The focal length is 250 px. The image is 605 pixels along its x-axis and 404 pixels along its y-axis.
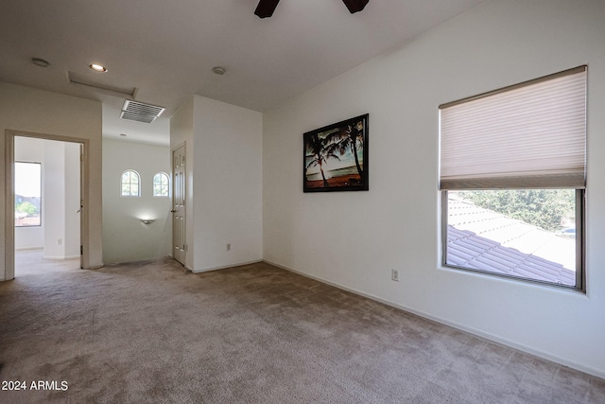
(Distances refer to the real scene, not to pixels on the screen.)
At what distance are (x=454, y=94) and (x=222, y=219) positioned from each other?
11.5 ft

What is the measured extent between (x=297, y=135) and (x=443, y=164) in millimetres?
2217

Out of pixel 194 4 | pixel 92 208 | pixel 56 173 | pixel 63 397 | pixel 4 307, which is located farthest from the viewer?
pixel 56 173

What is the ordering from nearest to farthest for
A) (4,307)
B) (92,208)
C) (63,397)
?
(63,397), (4,307), (92,208)

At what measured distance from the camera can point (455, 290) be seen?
224 cm

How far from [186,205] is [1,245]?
240cm

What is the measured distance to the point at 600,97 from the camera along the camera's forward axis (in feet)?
5.30

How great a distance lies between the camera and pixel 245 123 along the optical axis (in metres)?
4.46

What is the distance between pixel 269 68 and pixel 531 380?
363 centimetres

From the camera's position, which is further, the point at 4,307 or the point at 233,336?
the point at 4,307

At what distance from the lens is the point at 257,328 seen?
2.24 m

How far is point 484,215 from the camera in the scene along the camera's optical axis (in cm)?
219

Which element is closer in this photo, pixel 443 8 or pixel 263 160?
pixel 443 8

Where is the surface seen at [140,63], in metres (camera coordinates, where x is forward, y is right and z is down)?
(2.96, -1.89, -1.61)

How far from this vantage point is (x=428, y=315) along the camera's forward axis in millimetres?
2404

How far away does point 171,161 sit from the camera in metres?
4.77

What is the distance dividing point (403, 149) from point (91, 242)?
15.9 feet

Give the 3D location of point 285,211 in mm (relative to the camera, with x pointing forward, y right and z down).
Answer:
(4188, -288, 156)

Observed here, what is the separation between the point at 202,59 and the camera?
2875 mm

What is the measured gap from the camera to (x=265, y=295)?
119 inches

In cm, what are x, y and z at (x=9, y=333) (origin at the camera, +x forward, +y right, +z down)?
(212, -244, 109)

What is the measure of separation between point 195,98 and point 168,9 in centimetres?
180

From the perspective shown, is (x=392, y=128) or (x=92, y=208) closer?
(x=392, y=128)
